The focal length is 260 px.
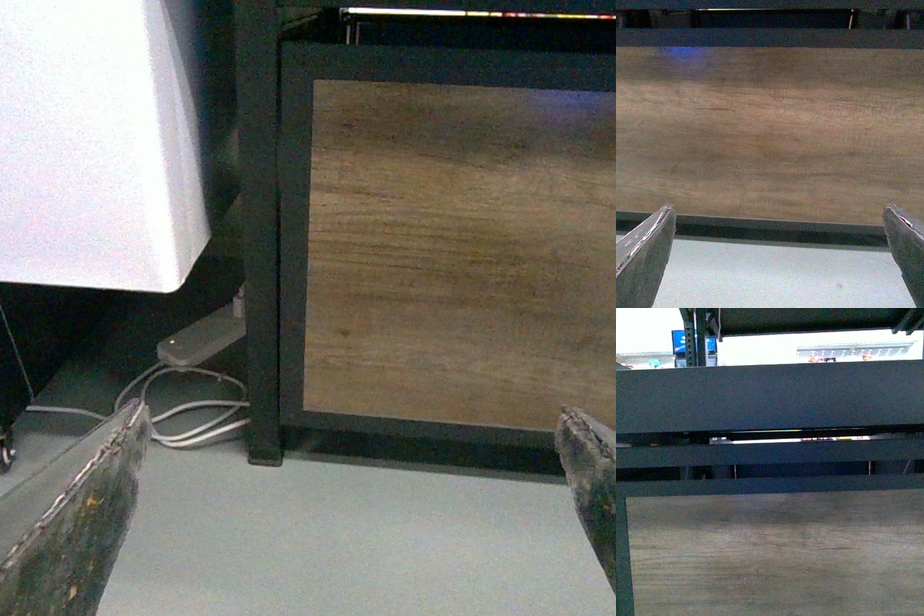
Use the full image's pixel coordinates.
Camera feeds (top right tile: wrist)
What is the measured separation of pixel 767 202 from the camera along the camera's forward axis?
0.603 m

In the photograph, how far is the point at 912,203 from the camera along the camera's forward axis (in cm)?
58.6

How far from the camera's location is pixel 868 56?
43.6 cm

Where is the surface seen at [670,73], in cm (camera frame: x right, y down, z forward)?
(-18.1, -14.6, 45.6)

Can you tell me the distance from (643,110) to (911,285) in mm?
517

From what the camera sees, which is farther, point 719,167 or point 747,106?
point 719,167

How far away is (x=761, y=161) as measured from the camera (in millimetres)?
542

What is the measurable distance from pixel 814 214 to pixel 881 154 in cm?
20.9

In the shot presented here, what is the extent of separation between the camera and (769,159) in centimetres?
53.9

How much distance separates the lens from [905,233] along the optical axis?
88 mm

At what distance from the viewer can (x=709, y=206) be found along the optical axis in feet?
2.019

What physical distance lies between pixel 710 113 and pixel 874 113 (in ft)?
1.017

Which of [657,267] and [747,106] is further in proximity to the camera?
[747,106]

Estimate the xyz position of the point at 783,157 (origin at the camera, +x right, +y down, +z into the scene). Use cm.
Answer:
(2.8, 0.8, 53.6)

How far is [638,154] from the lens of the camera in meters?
0.540

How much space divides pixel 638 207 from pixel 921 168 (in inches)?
25.81

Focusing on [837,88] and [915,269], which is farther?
[837,88]

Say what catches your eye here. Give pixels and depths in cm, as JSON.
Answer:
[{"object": "panel", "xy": [757, 129], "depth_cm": 50.5}]
